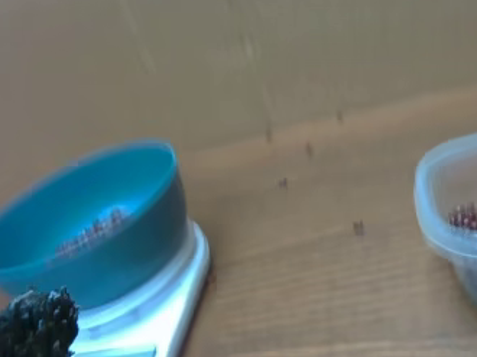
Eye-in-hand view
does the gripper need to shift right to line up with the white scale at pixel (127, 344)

no

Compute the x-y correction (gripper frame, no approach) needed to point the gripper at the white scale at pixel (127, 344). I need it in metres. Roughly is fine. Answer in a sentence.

The in-plane displacement from the gripper axis to the white scale at pixel (127, 344) amounts to 0.13 m to the left and 0.19 m down.

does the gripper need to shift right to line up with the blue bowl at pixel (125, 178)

no

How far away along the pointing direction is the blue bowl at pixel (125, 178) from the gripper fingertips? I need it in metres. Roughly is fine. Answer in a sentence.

In the gripper's forward direction, the gap from the tips to the blue bowl at pixel (125, 178) measures 0.32 m.

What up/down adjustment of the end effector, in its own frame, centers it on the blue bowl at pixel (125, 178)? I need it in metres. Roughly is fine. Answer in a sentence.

The gripper's vertical error to the blue bowl at pixel (125, 178), expressed in its own frame, is 0.14 m down.

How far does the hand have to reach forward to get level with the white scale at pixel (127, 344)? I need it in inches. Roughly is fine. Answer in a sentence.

Counting only the direction the gripper points, the white scale at pixel (127, 344) is ahead of the jaw tips by 7 in.

